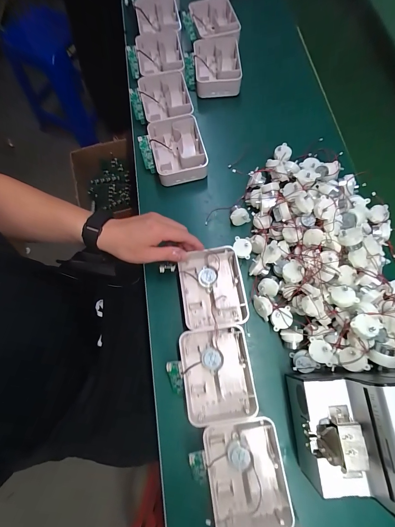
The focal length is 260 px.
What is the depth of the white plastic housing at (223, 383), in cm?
39.0
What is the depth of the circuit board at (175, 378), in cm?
38.5
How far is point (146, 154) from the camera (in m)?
0.51
